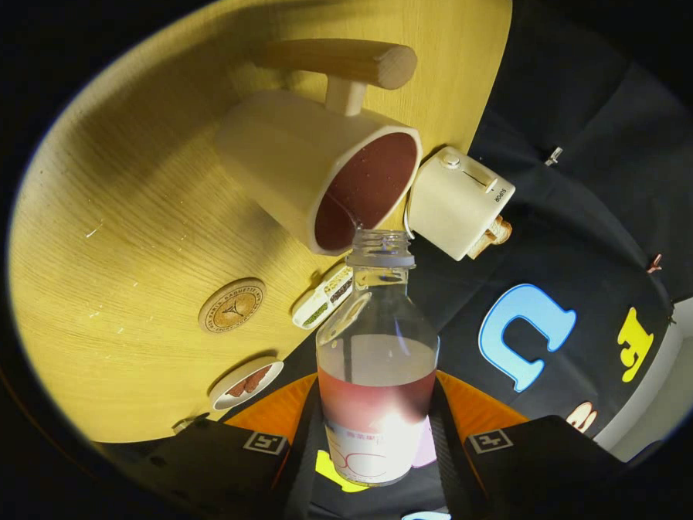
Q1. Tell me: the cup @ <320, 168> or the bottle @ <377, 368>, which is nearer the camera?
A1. cup

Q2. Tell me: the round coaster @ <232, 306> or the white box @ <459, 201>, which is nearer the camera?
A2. round coaster

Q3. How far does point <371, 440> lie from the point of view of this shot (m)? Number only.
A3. 0.092

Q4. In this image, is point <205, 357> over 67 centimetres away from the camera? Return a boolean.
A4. False

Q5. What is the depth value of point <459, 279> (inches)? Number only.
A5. 25.6

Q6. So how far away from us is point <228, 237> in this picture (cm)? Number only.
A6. 19.3

